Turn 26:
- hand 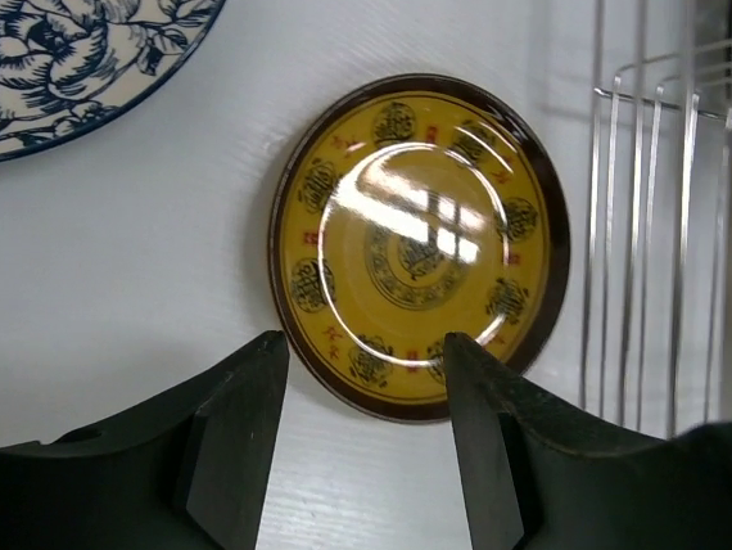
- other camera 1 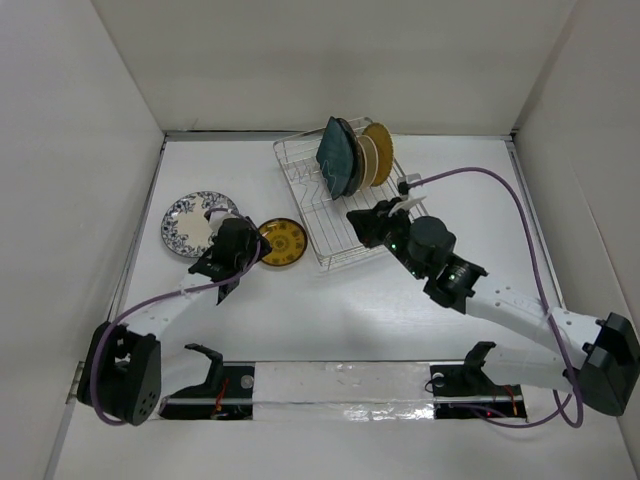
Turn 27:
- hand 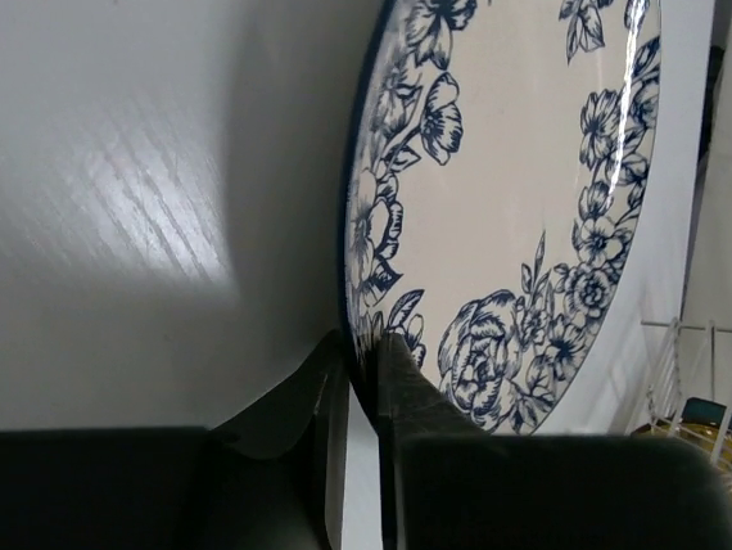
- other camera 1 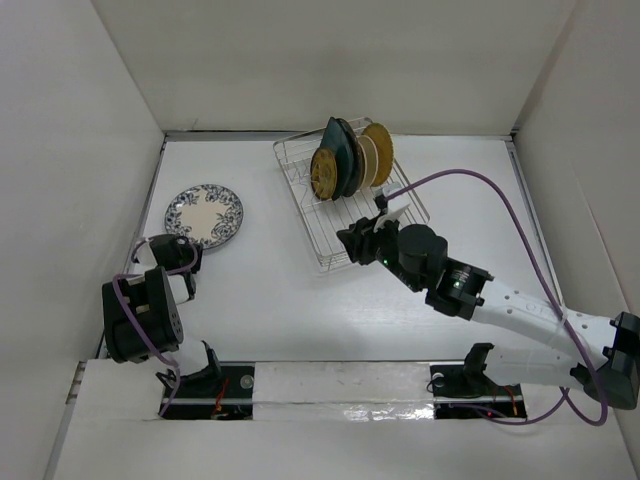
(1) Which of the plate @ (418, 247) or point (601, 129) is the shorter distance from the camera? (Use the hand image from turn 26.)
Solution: the plate @ (418, 247)
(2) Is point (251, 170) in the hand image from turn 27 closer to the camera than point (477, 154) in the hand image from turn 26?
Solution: yes
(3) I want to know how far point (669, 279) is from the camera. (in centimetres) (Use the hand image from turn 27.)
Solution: about 47.5 cm
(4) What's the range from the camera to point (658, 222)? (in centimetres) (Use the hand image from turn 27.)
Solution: about 40.4 cm
